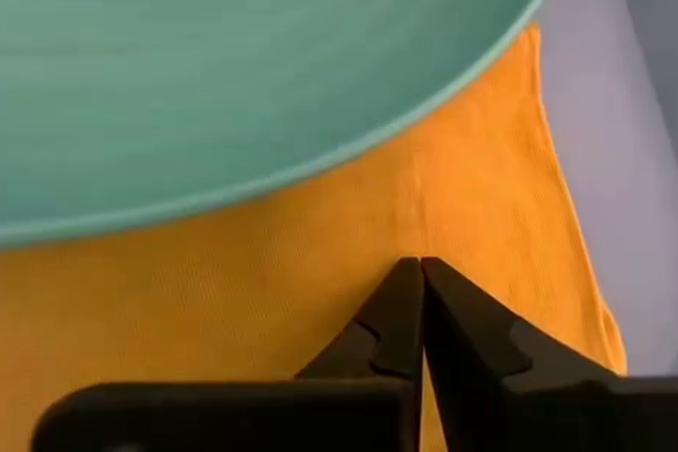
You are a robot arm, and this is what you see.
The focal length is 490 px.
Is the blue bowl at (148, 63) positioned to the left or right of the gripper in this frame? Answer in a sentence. For alignment with the blue bowl at (148, 63), the direction of travel is left.
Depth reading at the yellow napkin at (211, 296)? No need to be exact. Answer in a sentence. The camera is separated from the yellow napkin at (211, 296) by 9 centimeters.
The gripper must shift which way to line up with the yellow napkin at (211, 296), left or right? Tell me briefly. The yellow napkin at (211, 296) lies to the gripper's left.
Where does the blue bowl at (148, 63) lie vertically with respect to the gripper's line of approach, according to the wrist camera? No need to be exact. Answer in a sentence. For the arm to point straight at the blue bowl at (148, 63), its up/down shift in the gripper's own frame is 5 centimeters up.
